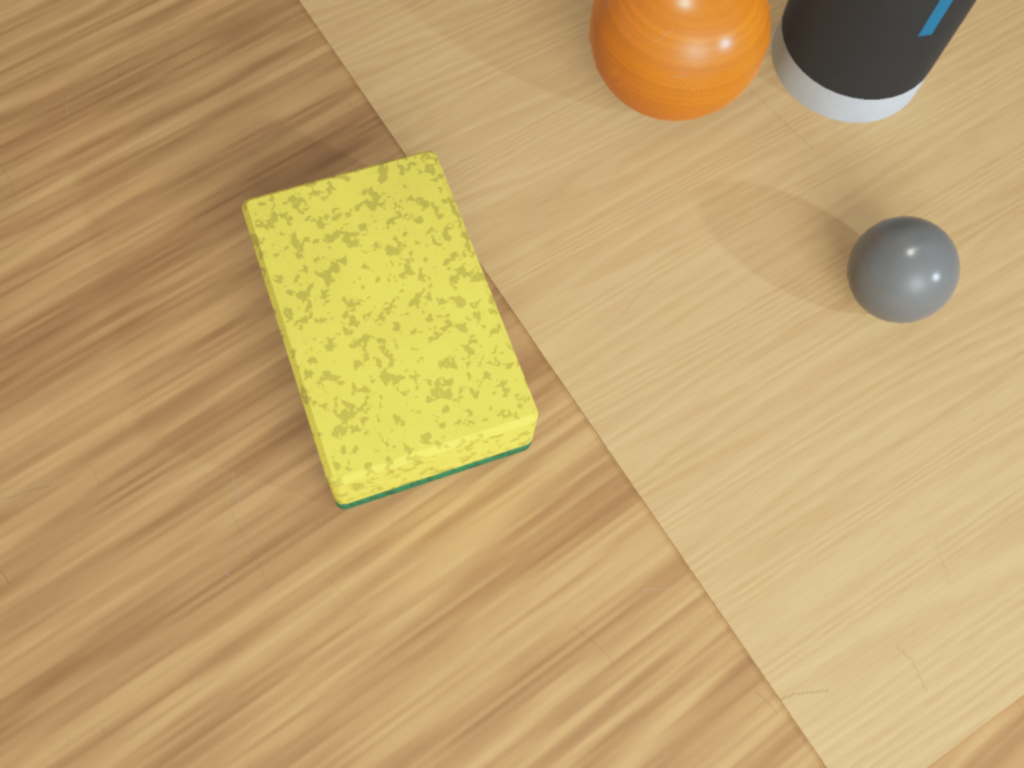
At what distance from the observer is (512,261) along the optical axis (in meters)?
0.402

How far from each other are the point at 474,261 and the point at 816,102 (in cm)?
16.6

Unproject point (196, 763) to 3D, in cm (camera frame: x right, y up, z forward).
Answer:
(-9.8, -11.8, 33.2)

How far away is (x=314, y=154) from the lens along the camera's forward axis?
0.415 metres

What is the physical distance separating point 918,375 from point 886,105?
0.112 m

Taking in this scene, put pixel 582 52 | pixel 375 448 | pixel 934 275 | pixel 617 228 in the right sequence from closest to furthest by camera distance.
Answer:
pixel 375 448 → pixel 934 275 → pixel 617 228 → pixel 582 52

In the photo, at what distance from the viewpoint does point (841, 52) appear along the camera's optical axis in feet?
1.320

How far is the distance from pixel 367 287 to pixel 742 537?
0.153 m

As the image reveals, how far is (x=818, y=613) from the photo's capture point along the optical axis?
36.0 cm

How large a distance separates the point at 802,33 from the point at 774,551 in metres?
0.199

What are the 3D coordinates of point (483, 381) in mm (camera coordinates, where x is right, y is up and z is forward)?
(-9, 1, 349)

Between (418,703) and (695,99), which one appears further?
(695,99)

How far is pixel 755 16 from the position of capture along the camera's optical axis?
0.384 m

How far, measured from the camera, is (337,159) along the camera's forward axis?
0.415 metres

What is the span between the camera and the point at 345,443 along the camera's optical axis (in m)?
0.339

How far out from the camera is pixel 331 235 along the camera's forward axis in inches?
14.39

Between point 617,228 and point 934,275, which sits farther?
point 617,228
